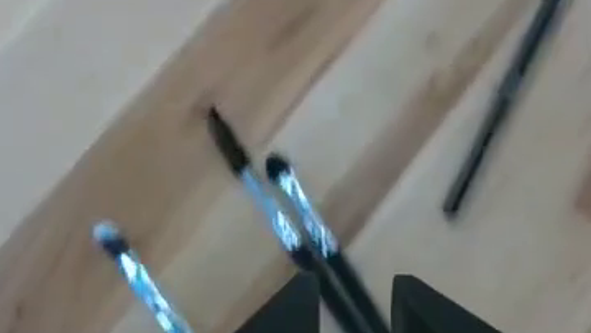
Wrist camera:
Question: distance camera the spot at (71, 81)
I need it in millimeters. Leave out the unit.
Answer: 181

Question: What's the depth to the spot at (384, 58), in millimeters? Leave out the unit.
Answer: 196

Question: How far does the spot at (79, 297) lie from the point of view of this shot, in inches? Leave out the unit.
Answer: 6.6

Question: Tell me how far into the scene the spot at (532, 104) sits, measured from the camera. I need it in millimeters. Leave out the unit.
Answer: 199

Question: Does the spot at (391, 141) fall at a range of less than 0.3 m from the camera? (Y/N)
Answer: Y.

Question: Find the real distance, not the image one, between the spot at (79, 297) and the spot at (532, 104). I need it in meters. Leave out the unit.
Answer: 0.173

